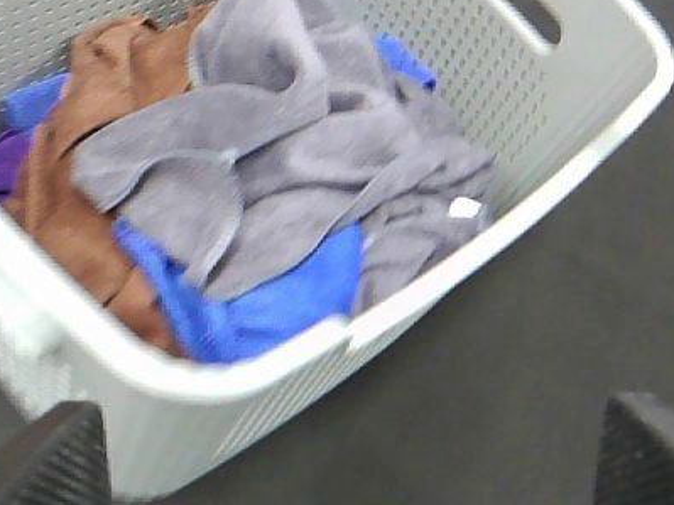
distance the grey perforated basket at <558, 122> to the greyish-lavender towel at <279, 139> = 191 mm.
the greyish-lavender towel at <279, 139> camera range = 469 mm.
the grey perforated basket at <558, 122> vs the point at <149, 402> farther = The grey perforated basket at <558, 122>.
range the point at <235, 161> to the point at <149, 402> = 200 mm.
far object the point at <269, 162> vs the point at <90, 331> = The point at <269, 162>.
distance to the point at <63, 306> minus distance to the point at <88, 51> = -202 mm.
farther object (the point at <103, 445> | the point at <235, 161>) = The point at <235, 161>.
